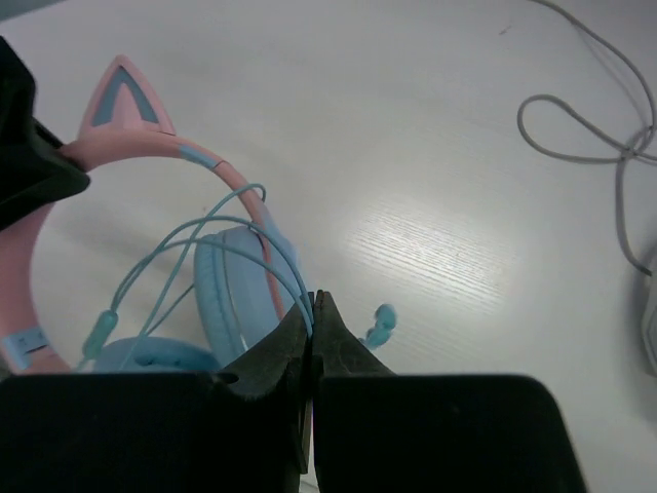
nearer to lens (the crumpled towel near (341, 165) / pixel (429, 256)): not visible
